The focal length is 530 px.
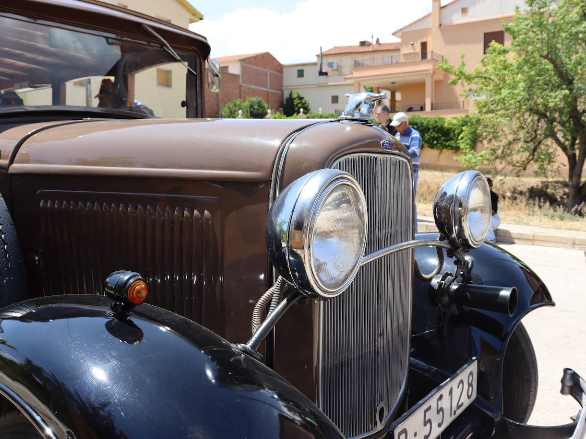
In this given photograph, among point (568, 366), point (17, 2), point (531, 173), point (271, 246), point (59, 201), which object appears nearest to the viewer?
point (271, 246)

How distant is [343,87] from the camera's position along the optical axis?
137ft

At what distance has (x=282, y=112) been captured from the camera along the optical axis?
1705 inches

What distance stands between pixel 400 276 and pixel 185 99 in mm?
1853

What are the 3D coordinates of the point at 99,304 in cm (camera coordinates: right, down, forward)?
(-50, 22, 139)

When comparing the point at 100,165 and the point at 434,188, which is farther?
the point at 434,188

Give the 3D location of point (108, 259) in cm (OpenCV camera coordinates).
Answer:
(-62, 13, 180)

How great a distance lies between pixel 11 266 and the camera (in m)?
1.69

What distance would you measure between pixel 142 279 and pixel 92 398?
0.31 m

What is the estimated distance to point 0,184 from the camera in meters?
2.00

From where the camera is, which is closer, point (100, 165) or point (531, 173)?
point (100, 165)

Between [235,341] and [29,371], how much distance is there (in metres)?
0.60

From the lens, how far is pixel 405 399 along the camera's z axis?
6.93 ft

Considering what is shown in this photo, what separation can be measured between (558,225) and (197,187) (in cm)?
888

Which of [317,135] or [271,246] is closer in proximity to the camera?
[271,246]

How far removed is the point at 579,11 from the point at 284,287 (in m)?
13.5

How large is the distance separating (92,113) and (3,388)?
1.59 metres

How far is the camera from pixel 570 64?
12069 mm

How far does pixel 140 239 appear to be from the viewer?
1732 millimetres

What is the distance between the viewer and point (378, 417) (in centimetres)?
188

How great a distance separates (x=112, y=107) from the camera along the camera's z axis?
2677 mm

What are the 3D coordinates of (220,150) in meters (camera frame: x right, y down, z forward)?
(-0.22, -0.21, 1.62)

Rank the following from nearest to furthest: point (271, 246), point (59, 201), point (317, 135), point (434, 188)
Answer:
point (271, 246) < point (317, 135) < point (59, 201) < point (434, 188)
